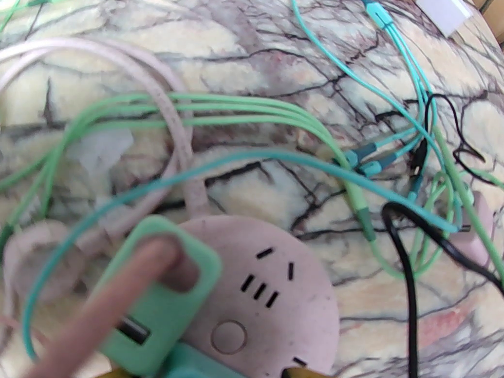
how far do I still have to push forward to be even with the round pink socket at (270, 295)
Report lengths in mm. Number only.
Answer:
40
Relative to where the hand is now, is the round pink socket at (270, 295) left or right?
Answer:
right
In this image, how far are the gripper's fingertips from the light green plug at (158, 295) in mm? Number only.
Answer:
30
